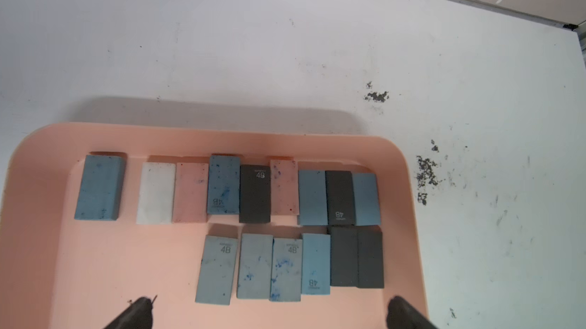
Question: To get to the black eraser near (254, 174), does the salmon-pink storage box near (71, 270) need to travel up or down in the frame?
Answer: up

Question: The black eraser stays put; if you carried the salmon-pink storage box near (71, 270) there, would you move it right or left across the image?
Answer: right

